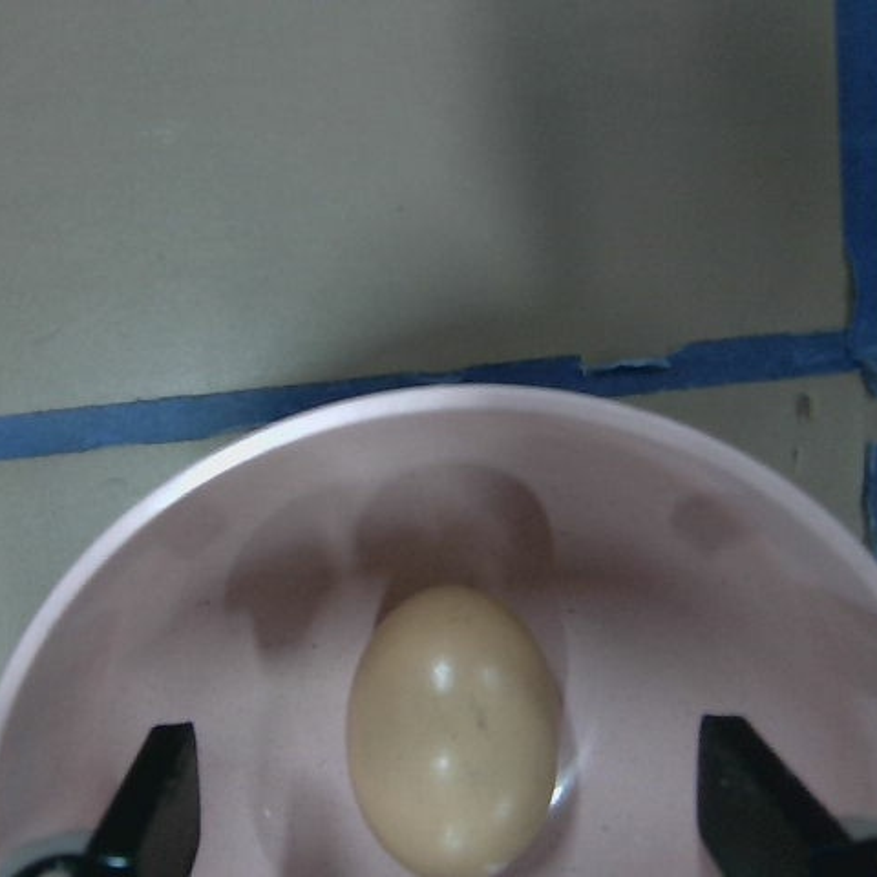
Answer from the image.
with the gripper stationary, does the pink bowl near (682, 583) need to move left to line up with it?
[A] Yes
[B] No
A
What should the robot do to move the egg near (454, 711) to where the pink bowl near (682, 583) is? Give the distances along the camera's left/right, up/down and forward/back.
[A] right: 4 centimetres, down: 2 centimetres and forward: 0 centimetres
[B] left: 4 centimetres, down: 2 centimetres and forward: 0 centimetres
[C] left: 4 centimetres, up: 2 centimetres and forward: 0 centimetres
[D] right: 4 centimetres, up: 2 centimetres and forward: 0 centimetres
D
